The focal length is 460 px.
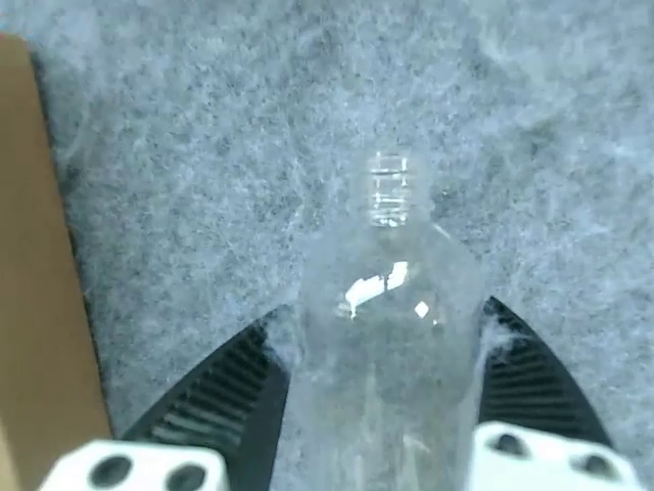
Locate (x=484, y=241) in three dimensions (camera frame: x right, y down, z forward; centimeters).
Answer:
(4.2, -0.1, 12.2)

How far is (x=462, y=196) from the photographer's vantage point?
0.119 metres

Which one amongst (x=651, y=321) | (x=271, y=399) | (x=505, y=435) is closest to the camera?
(x=505, y=435)

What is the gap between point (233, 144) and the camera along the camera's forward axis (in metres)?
0.122

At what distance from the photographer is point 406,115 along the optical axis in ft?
0.376

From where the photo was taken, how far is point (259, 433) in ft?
0.302

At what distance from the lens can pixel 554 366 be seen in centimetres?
9.6

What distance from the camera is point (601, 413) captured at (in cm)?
13.2

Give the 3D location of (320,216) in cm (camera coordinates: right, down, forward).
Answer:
(-0.2, -0.8, 12.5)

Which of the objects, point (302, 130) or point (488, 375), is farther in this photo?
point (302, 130)

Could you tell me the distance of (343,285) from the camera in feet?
0.401

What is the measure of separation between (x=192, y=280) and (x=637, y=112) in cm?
12.3

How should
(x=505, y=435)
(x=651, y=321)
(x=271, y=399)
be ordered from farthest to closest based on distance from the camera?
(x=651, y=321) → (x=271, y=399) → (x=505, y=435)

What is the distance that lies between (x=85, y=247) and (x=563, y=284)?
13.5 centimetres

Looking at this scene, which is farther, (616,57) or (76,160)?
(76,160)

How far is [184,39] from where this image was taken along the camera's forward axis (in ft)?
0.381

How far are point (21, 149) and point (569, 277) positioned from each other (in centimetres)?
14.3

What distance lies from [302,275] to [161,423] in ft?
0.178

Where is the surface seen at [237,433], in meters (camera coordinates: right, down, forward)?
(-0.017, 0.035, 0.086)

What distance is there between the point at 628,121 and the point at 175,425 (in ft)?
0.393

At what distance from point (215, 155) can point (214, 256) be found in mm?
29

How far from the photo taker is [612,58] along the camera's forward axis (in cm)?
10.5

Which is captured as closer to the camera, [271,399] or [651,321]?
[271,399]
